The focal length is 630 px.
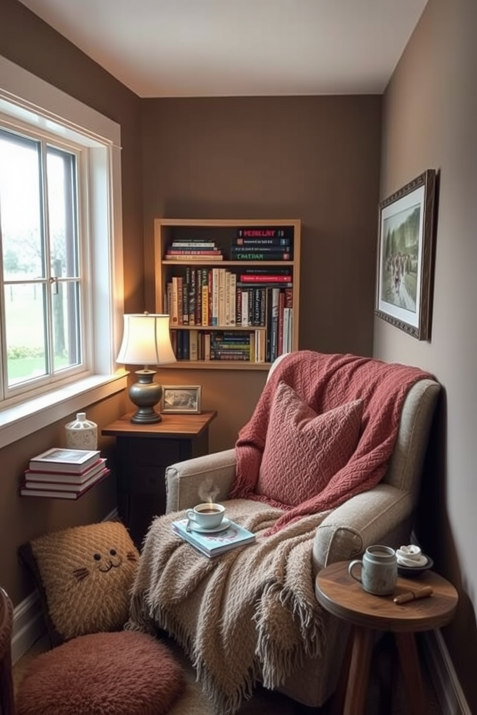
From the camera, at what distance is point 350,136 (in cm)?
334

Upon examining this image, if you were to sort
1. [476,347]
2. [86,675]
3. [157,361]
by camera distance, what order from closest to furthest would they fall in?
[476,347], [86,675], [157,361]

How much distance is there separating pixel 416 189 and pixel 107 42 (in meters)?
1.40

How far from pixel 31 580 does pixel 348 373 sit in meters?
1.42

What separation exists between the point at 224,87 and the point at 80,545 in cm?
232

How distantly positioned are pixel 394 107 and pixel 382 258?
0.69m

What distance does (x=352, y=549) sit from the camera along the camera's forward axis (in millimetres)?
1738

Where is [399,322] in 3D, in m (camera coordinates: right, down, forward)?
(0.64, -0.14, 2.52)

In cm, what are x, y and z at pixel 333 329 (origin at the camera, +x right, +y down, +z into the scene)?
(53, -16, 349)

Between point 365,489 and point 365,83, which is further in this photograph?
point 365,83

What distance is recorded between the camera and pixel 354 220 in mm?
3402

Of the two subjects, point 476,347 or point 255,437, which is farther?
point 255,437

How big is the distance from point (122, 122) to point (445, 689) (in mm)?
2783

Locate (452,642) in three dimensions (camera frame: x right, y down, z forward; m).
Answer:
(0.62, 0.83, 1.83)

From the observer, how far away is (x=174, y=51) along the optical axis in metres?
2.70

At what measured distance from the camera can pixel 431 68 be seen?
2.15m

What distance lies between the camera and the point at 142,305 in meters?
3.53

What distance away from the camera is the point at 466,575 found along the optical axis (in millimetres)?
1688

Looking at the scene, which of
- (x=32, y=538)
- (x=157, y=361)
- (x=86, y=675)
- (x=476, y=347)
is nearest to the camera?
(x=476, y=347)

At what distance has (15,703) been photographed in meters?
1.76

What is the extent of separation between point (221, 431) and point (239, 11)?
208 centimetres

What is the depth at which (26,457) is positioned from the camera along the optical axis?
226cm

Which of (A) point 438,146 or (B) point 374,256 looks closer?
(A) point 438,146
